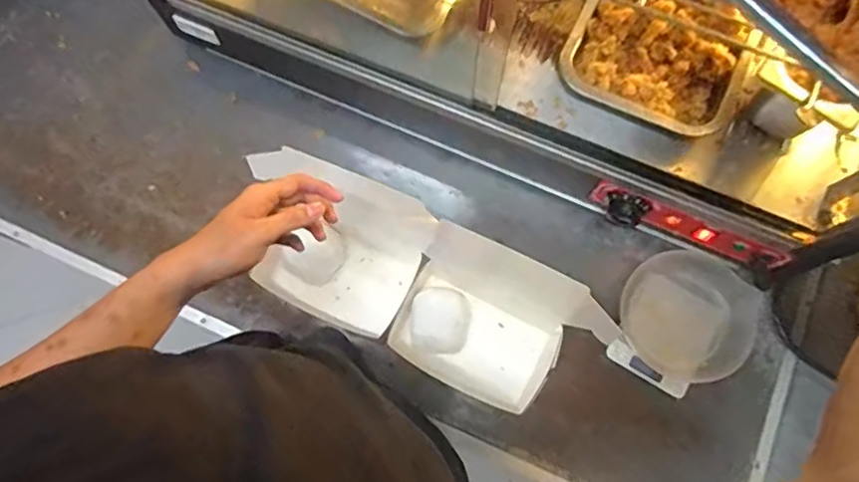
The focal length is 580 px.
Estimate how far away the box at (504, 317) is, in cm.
70.5
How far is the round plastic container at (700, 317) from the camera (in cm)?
71.8
